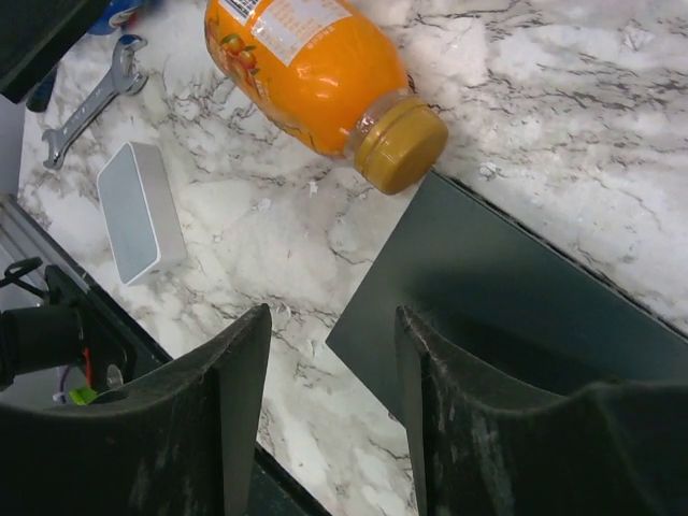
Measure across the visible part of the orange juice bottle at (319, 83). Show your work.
True span ≈ 6.0 cm
Opposite edges: (277, 126), (376, 27)
Span in the image = sqrt((376 - 277)^2 + (126 - 27)^2) = 140 px
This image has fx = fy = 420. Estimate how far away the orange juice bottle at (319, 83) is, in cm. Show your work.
Distance from the camera = focal length * true span / span in the image = 420 * 6.0 / 140 = 18.0 cm
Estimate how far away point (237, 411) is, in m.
0.10
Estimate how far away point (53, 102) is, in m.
0.46
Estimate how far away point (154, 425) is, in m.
0.06
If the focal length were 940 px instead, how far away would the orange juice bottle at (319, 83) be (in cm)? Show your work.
Distance from the camera = focal length * true span / span in the image = 940 * 6.0 / 140 = 40.3 cm
